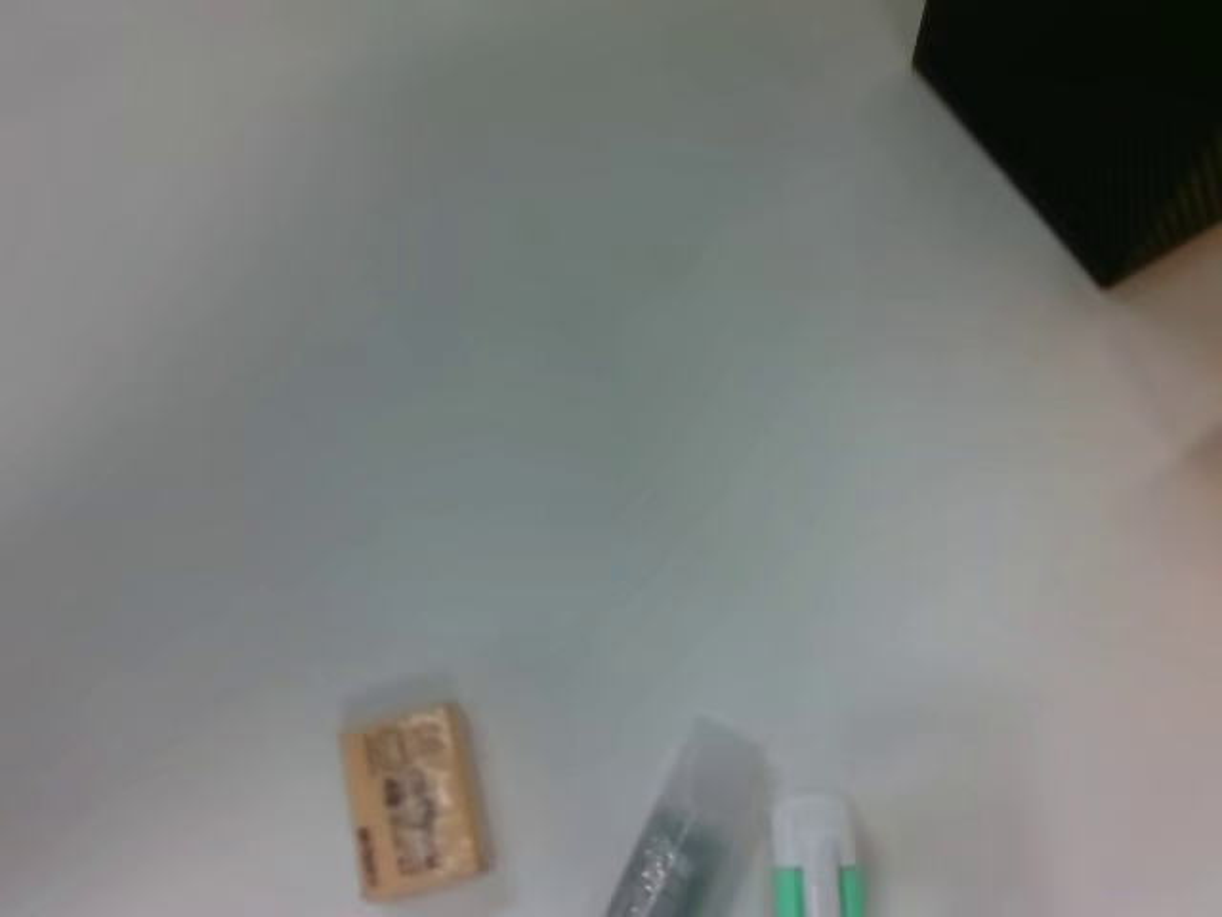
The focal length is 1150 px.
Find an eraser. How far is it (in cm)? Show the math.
Location: (413, 801)
Opposite edges: (352, 812), (482, 790)
Size in pixels = √((482 - 352)² + (812 - 790)²) = 132 px
True size ≈ 2.4 cm
Distance from the camera = focal length · true size / size in pixels = 1150 · 2.4 / 132 = 20.9 cm
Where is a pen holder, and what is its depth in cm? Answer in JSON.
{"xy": [1091, 115], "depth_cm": 21.9}
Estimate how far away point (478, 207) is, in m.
0.260
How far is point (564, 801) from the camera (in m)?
0.220
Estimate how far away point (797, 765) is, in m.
0.219
